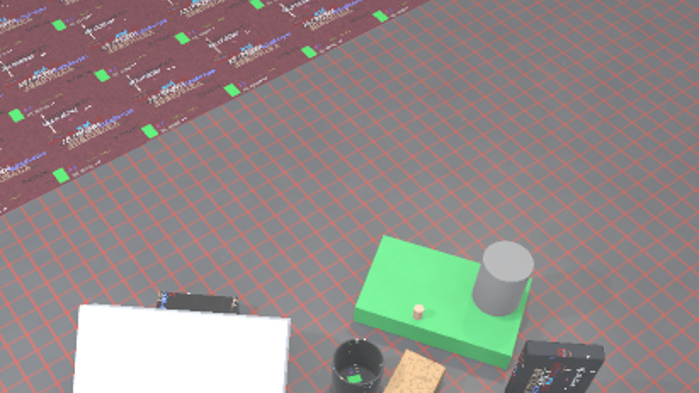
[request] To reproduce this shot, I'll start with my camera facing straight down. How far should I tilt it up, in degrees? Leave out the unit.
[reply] 39
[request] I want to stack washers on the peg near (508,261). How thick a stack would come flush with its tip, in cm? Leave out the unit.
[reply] 5.5
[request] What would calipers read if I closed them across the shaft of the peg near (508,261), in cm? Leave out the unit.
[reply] 4.2
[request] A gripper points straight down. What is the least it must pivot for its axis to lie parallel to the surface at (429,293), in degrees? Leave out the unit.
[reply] 90
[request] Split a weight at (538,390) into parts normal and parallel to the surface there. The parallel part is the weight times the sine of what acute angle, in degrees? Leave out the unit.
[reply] 90
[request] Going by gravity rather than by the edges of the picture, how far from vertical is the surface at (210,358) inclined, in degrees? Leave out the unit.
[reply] 56
